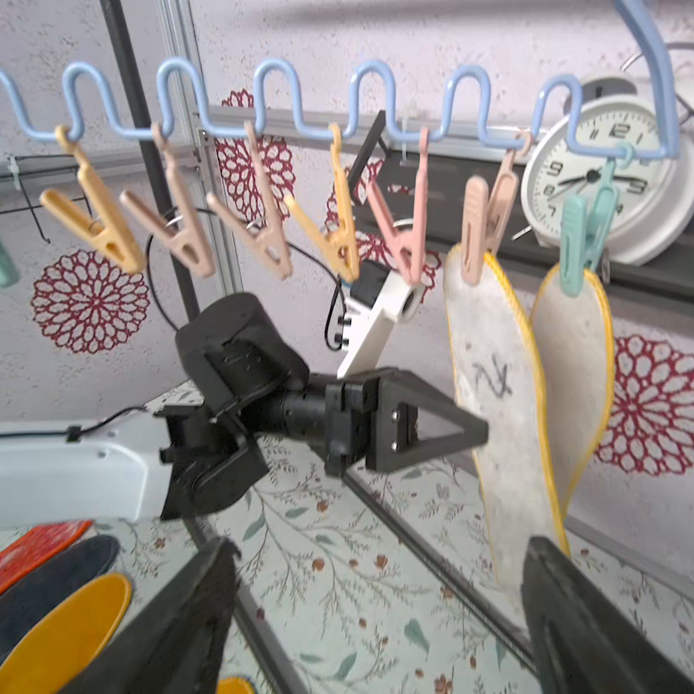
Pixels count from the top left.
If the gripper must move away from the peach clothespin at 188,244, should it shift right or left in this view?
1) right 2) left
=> 1
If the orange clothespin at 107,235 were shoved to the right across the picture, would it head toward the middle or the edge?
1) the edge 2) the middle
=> 2
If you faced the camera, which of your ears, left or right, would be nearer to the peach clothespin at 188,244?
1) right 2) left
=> 1
